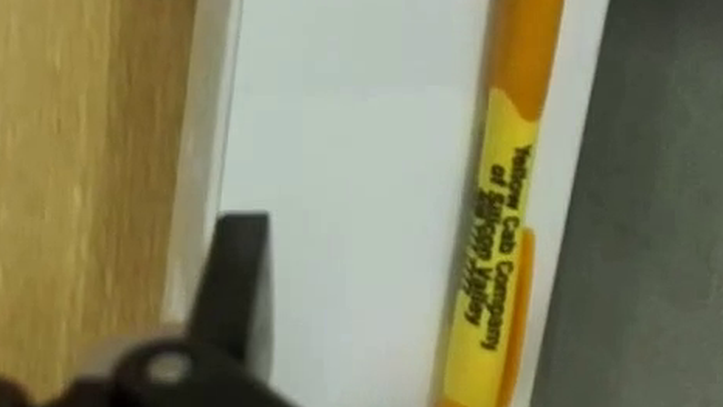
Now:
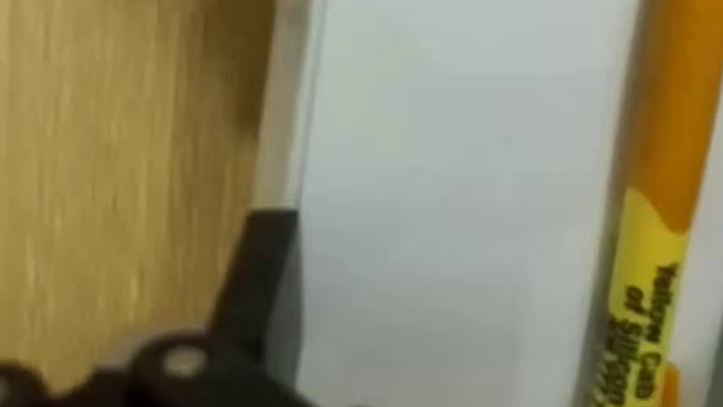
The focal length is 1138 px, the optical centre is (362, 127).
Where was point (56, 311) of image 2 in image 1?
[9, 218]
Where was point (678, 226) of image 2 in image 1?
[531, 115]
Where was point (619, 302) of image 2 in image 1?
[486, 178]
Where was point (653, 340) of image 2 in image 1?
[513, 207]
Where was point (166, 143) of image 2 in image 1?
[105, 69]
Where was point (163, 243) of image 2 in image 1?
[104, 156]
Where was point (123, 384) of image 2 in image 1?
on the gripper
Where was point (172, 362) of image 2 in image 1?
on the gripper
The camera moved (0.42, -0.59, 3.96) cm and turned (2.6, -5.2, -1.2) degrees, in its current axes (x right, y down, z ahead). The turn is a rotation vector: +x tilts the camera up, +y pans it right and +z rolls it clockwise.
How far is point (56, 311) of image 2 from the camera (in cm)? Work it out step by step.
Match in image 1: (9, 218)
Lens distortion: small
Without the rotation = (9, 218) rotated by (-2.6, 5.2, 1.2) degrees = (116, 261)
Parallax in x = 116 − 56 = 60 px
Pixels from centre = 116 − 362 = -246 px
Depth = (focal length × move right − pixels from centre × move ahead) / parallax = (1138 × 0.42 − (-246) × 3.96) / 60 = (477.96 − (-974.16)) / 60 = 1452.12 / 60 = 24.2 cm
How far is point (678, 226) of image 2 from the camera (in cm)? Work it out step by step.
Match in image 1: (531, 115)
Lens distortion: small
Without the rotation = (531, 115) rotated by (-2.6, 5.2, 1.2) degrees = (638, 172)
Parallax in y = 172 − 226 = -54 px
Pixels from centre = 172 − 127 = 45 px
Depth = (focal length × move down − pixels from centre × move ahead) / parallax = (1138 × (-0.59) − 45 × 3.96) / (-54) = (-671.42 − 178.2) / (-54) = -849.62 / (-54) = 15.7 cm
